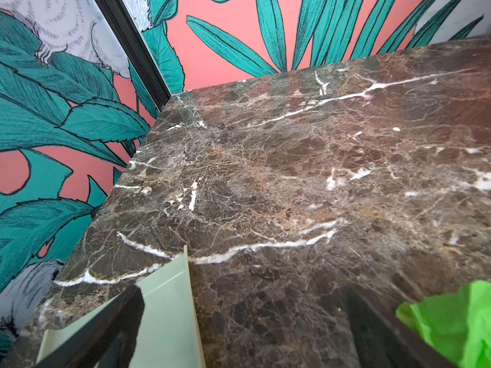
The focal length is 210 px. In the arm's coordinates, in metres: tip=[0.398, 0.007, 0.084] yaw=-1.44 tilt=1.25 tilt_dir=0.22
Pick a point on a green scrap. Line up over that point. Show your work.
Green scrap: at (479, 328)
Going straight down, the gripper lands at: (264, 331)
Gap right in the image ~ 0.107 m
Gap up in the image ~ -0.010 m
Image right, in the arm's axes = (cos(yaw), sin(yaw)) = (cos(-1.44), sin(-1.44)) = (0.130, -0.991)
Image up, in the arm's axes = (-sin(yaw), cos(yaw)) = (0.991, 0.130)
Move = gap right * image right + gap up * image up = 0.107 * (0.130, -0.991) + (-0.010) * (0.991, 0.130) = (0.004, -0.107) m
Goal = tip + move = (0.398, 0.007) + (0.004, -0.107) = (0.402, -0.100) m
Distance to move = sqrt(0.004**2 + (-0.107)**2) = 0.107 m
Lined up before moving (within 0.02 m)? 0.107 >= 0.02, so no
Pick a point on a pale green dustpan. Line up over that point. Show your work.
Pale green dustpan: at (170, 312)
Going straight down, the gripper lands at: (264, 331)
Gap right in the image ~ -0.075 m
Gap up in the image ~ 0.015 m
Image right, in the arm's axes = (cos(yaw), sin(yaw)) = (cos(-1.44), sin(-1.44)) = (0.130, -0.991)
Image up, in the arm's axes = (-sin(yaw), cos(yaw)) = (0.991, 0.130)
Move = gap right * image right + gap up * image up = -0.075 * (0.130, -0.991) + 0.015 * (0.991, 0.130) = (0.005, 0.076) m
Goal = tip + move = (0.398, 0.007) + (0.005, 0.076) = (0.403, 0.083) m
Distance to move = sqrt(0.005**2 + 0.076**2) = 0.076 m
Lined up before moving (within 0.02 m)? 0.076 >= 0.02, so no
